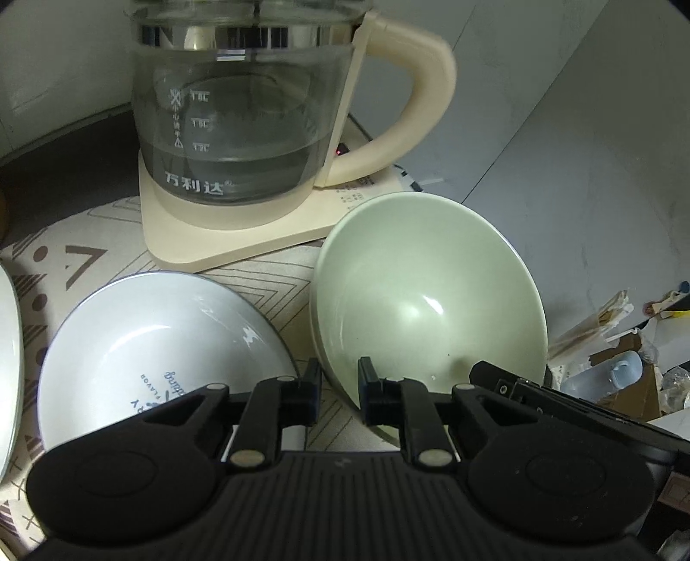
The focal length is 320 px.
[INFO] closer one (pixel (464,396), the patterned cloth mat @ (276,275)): Pixel (464,396).
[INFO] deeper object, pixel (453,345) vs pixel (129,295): Pixel (453,345).
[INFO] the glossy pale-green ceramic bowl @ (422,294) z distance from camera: 22.2 cm.
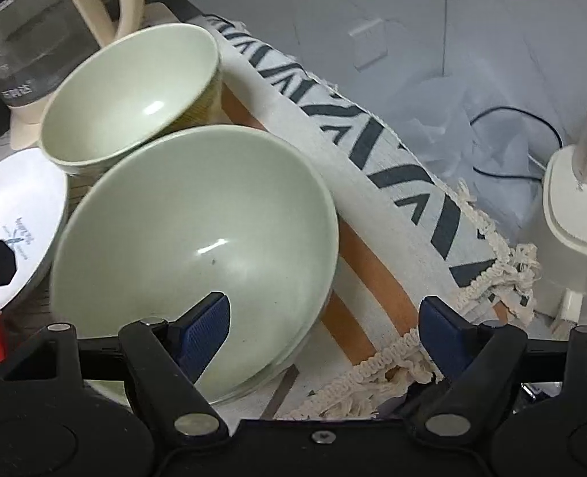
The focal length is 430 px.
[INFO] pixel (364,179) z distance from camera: 28.2 cm.
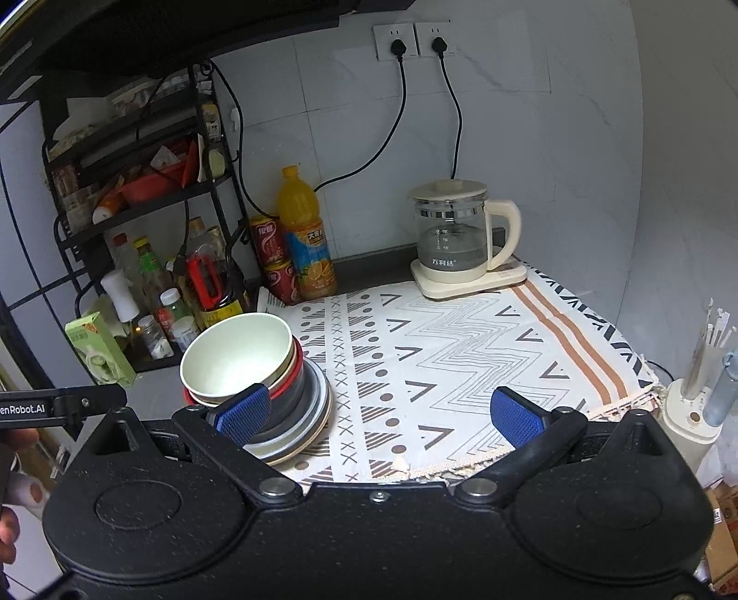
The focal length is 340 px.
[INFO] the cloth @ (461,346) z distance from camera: 54.1 cm.
